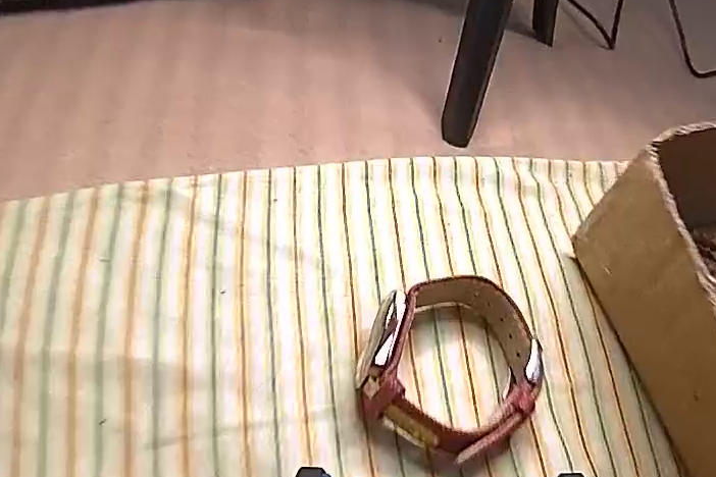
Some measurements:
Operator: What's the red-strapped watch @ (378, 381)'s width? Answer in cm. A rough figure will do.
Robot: 5 cm
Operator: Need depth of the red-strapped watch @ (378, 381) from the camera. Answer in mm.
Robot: 177 mm
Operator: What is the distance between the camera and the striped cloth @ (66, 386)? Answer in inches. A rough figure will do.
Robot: 7 in
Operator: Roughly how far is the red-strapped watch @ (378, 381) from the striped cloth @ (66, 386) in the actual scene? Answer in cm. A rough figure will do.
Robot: 10 cm
